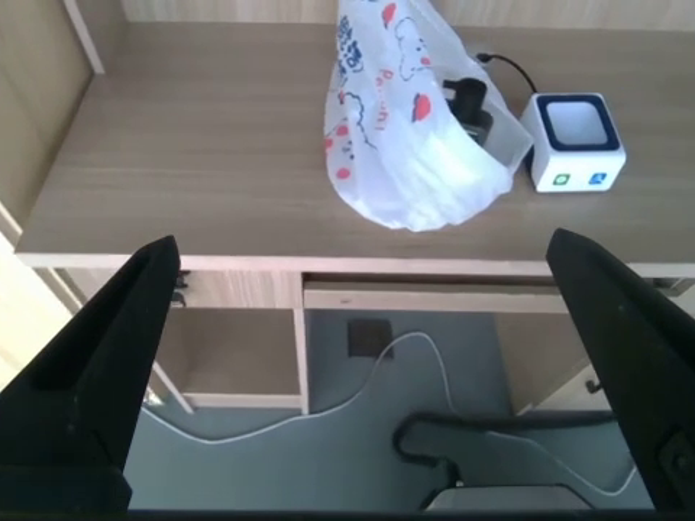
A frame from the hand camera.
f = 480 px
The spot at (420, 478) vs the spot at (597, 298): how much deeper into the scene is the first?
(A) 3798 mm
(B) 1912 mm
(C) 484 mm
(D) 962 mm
(D) 962 mm
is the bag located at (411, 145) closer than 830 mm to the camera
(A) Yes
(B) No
(A) Yes
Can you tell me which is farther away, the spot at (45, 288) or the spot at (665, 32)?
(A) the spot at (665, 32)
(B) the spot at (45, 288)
(A) the spot at (665, 32)
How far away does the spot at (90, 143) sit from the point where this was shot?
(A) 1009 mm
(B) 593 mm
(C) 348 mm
(B) 593 mm
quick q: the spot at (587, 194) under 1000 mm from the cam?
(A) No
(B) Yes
(B) Yes
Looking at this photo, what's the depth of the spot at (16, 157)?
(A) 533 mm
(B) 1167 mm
(A) 533 mm
